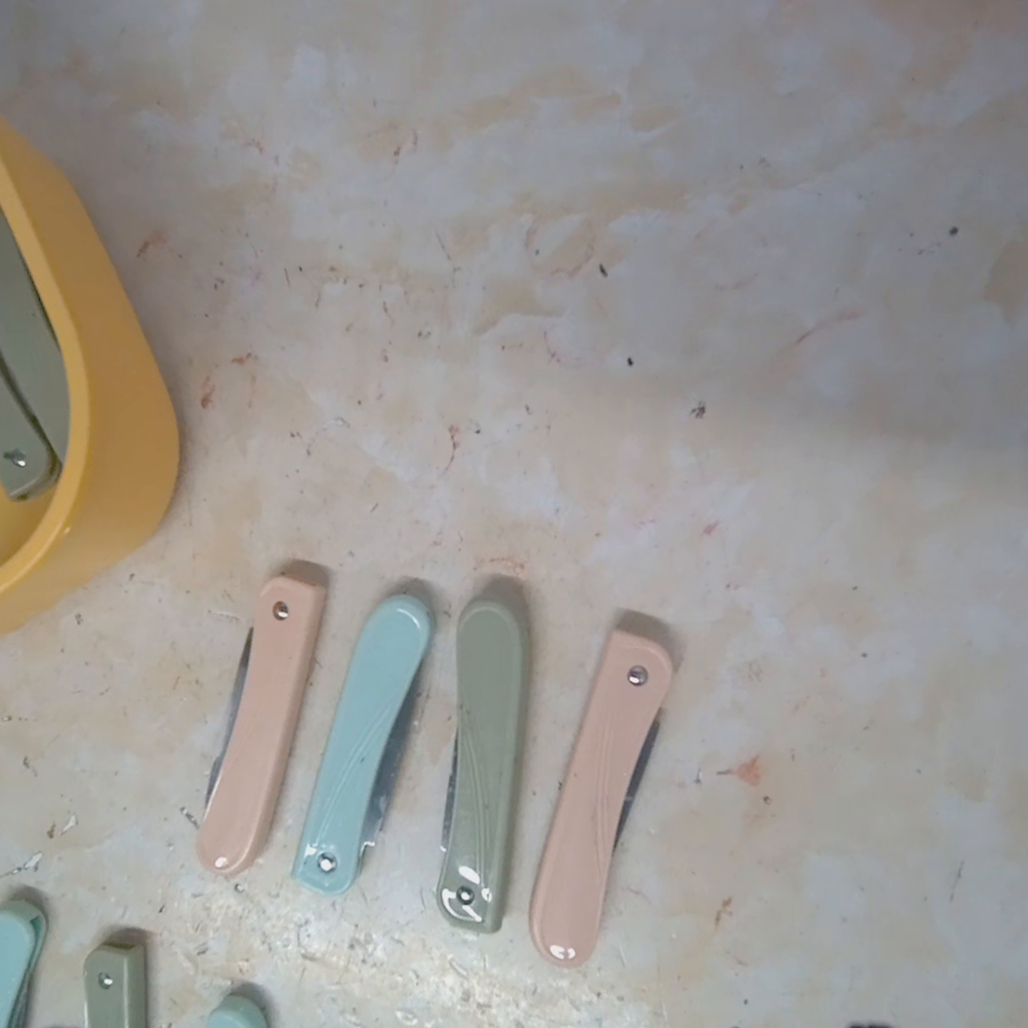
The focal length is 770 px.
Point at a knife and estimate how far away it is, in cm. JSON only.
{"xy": [633, 682], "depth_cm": 23.4}
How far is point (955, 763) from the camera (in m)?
0.22
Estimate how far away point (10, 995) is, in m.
0.28
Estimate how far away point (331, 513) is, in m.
0.26
